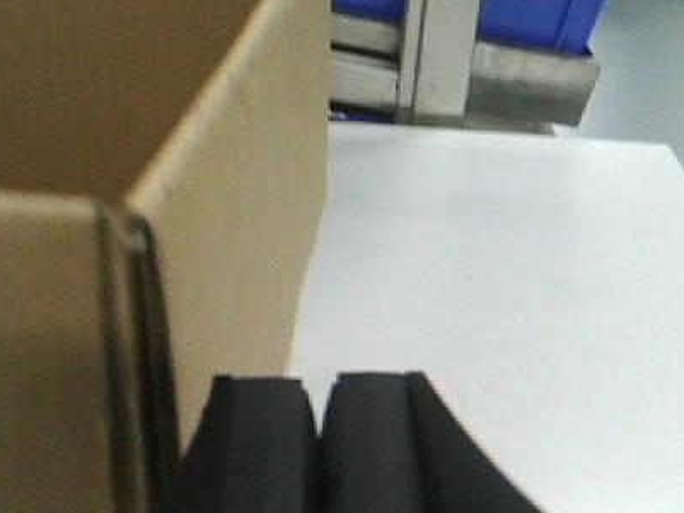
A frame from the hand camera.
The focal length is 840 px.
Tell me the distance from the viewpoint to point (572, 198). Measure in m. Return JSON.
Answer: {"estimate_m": 0.692}
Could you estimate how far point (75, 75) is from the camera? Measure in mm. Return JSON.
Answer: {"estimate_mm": 411}
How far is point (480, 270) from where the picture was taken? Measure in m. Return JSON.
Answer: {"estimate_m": 0.601}
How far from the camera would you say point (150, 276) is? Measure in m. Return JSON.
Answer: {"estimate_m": 0.150}
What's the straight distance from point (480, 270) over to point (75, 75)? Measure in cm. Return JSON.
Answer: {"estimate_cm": 31.2}
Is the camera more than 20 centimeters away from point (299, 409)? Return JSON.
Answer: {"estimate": false}
